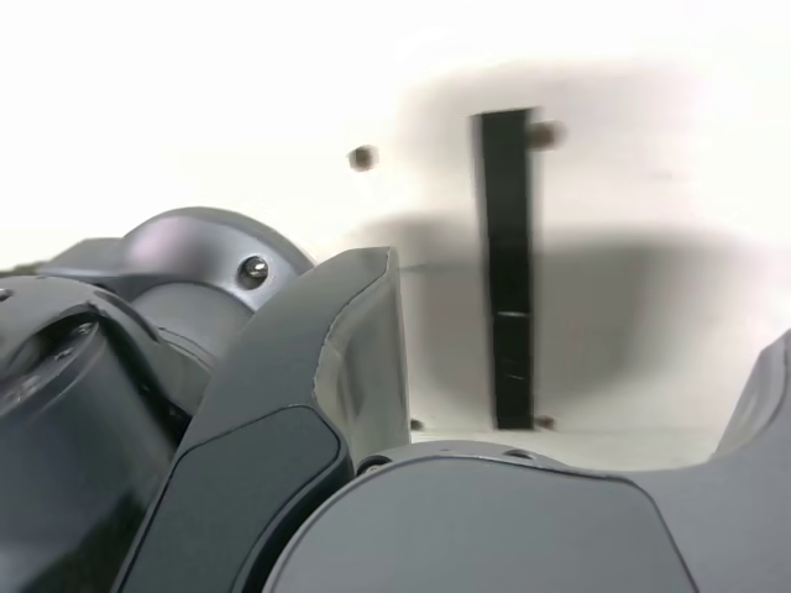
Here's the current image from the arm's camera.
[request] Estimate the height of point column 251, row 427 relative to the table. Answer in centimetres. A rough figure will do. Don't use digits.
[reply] twelve centimetres
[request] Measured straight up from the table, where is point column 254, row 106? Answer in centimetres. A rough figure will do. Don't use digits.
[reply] zero centimetres
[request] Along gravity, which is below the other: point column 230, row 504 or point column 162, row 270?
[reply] point column 162, row 270
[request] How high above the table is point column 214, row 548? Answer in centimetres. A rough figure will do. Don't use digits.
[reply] fourteen centimetres
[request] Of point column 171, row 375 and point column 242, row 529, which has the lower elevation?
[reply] point column 171, row 375
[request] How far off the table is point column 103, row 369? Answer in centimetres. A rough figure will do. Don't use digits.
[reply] nine centimetres
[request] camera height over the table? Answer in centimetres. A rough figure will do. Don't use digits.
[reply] seventeen centimetres
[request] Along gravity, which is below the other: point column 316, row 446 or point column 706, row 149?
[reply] point column 706, row 149
